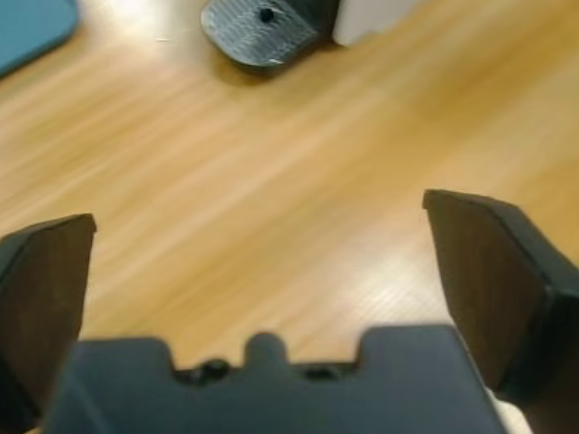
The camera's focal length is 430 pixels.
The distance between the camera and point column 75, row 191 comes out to 330mm.
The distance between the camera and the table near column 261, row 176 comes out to 353mm.
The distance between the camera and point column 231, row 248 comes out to 327mm.
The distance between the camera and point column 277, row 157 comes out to 361mm.
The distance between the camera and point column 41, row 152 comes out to 339mm.
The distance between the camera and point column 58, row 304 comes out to 95mm.
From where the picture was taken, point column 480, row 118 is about 395mm away.
